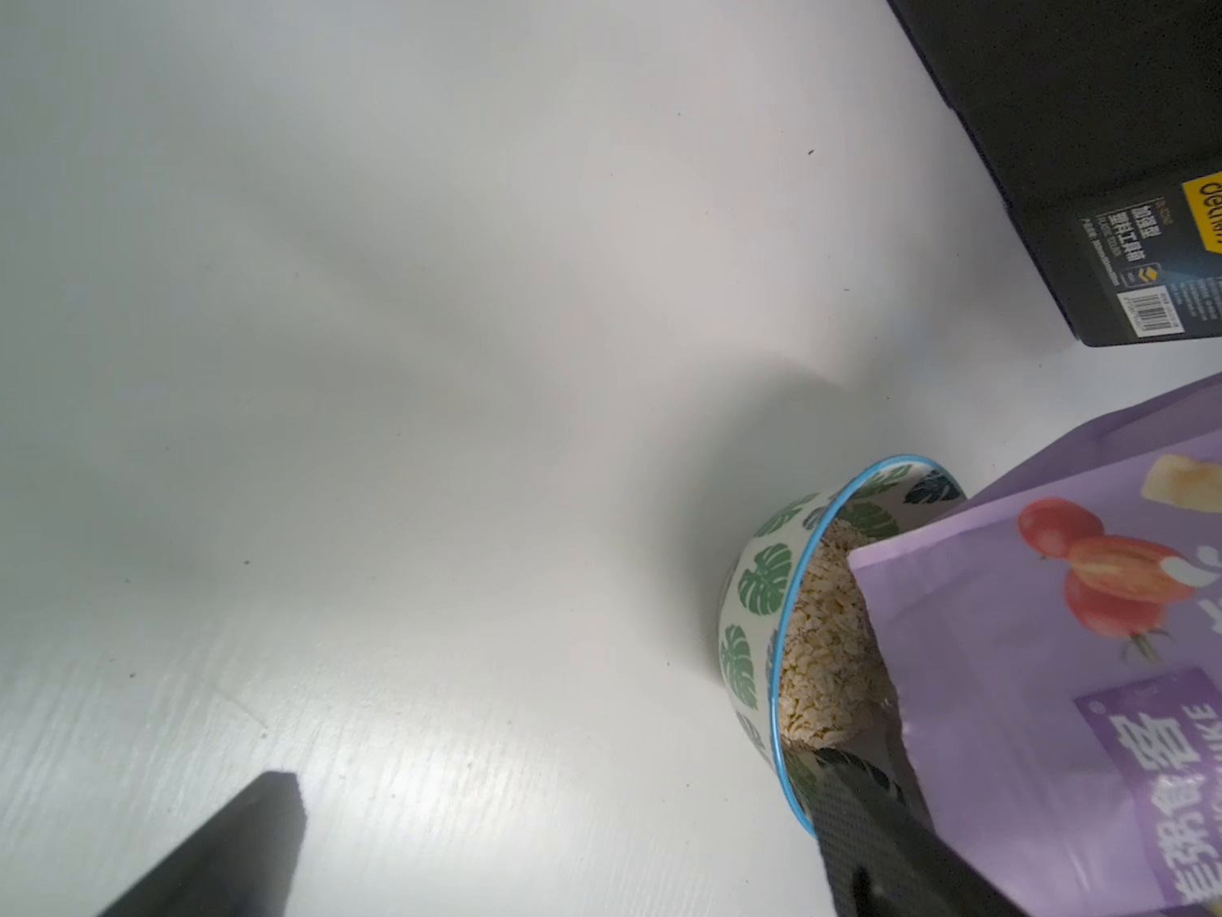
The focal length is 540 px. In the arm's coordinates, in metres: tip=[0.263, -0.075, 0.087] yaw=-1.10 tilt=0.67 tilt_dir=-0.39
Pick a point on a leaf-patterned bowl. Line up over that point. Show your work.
Leaf-patterned bowl: pixel (905, 490)
Going straight down, the gripper lands at: (426, 657)
Error right in the picture ≈ 0.153 m
Error up in the picture ≈ 0.042 m
Picture right, in the arm's axes = (cos(yaw), sin(yaw)) = (cos(-1.10), sin(-1.10)) = (0.454, -0.891)
Picture up, in the arm's axes = (-sin(yaw), cos(yaw)) = (0.891, 0.454)
Move = error right × picture right + error up × picture up = 0.153 × (0.454, -0.891) + 0.042 × (0.891, 0.454) = (0.107, -0.117) m
Goal = tip + move = (0.263, -0.075) + (0.107, -0.117) = (0.370, -0.192) m
Length of the move = √(0.107² + (-0.117)²) = 0.159 m
Already lined up (within 0.02 m)? 0.159 ≥ 0.02, so no
